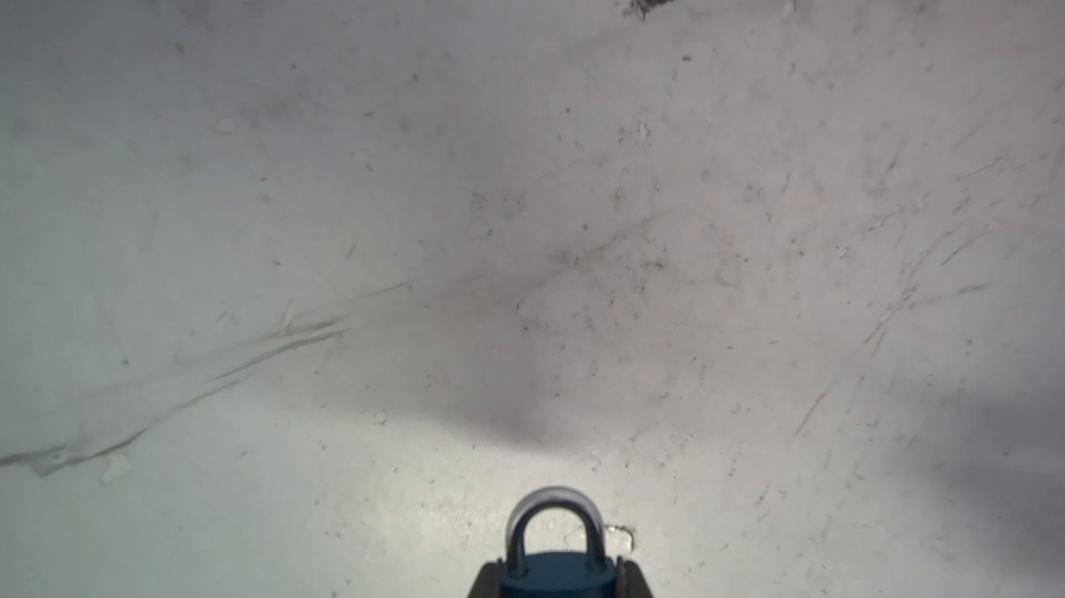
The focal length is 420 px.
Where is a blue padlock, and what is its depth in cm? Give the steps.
Location: (557, 585)
Edges: (501, 587), (613, 587)
Size in the image = 613 − 501 = 112 px
True size ≈ 2.2 cm
Depth = focal length × true size ÷ size in the image = 420 × 2.2 ÷ 112 = 8.3 cm
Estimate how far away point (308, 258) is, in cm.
11.9
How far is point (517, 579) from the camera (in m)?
0.085
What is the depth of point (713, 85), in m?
0.124
